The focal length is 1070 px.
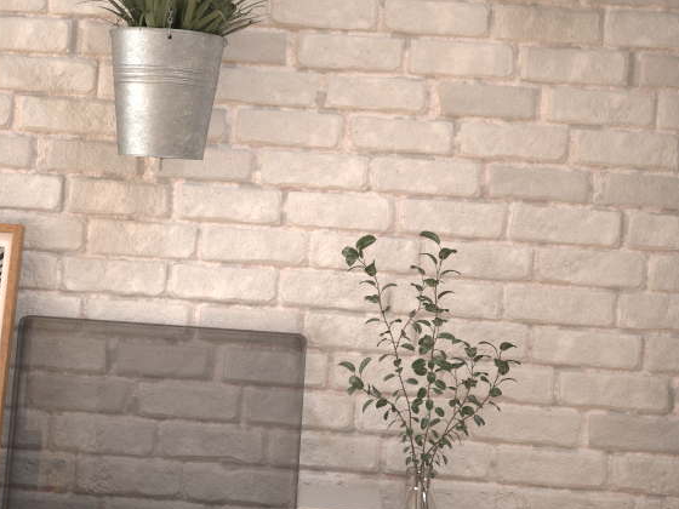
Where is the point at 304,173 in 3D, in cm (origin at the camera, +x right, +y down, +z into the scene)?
(-6, -14, 192)

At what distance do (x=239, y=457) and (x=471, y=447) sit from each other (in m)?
0.41

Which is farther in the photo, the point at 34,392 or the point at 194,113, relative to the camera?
the point at 34,392

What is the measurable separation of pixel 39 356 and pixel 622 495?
106cm

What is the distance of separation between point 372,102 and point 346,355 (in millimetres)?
455

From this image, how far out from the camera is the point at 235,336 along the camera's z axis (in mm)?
1933

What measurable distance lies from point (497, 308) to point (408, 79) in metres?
0.44

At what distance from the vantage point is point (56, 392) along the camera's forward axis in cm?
193

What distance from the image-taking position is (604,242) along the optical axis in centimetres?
194

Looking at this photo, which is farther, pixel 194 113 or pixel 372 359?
pixel 372 359

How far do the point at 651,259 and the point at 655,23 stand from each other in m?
0.42

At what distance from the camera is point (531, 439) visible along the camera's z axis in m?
1.97

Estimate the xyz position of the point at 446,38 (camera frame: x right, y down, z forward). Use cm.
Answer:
(19, -39, 191)

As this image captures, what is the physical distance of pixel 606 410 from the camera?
197 centimetres

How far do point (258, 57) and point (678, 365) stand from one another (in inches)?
36.2

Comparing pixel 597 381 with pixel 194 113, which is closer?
pixel 194 113

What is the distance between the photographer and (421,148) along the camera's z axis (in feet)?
6.30

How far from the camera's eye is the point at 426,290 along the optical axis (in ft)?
6.37

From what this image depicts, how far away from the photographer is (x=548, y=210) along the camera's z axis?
1933mm

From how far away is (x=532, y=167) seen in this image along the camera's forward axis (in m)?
1.93

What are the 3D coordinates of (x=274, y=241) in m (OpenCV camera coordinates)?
(-0.12, -0.02, 1.93)
